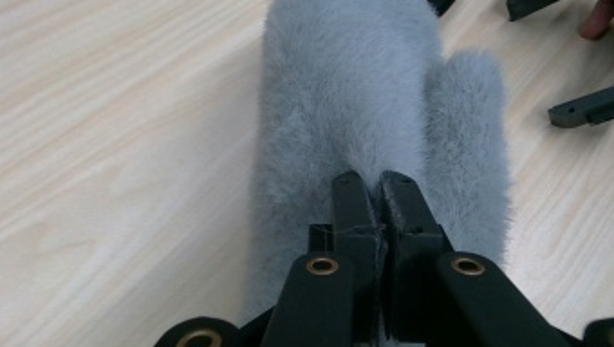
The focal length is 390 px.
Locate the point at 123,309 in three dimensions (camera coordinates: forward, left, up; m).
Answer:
(0.174, 0.079, -0.059)

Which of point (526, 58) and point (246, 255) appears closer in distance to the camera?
point (246, 255)

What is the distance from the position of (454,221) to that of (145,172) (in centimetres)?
14.6

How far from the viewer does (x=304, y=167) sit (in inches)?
5.45

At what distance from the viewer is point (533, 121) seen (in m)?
0.23

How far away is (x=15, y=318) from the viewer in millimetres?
169

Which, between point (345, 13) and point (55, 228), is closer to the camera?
point (345, 13)

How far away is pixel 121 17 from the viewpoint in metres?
0.23

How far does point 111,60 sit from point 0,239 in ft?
0.33

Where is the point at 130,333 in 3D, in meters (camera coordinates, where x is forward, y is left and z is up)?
(0.171, 0.075, -0.068)

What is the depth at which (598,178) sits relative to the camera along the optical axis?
0.736ft

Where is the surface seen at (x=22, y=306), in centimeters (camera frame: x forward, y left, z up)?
(17.1, 11.8, -5.6)

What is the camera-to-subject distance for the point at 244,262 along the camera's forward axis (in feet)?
0.61

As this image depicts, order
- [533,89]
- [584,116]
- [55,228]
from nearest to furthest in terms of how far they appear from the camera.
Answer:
[55,228]
[584,116]
[533,89]

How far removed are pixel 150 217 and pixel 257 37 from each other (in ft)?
0.39

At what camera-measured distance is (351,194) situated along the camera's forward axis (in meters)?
0.10

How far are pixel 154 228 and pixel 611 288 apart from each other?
0.787 feet

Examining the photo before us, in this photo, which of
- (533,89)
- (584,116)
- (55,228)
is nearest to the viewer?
(55,228)

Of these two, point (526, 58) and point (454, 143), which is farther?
point (526, 58)

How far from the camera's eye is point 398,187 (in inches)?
3.99

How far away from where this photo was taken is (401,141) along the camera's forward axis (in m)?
0.13

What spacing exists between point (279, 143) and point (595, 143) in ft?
0.69
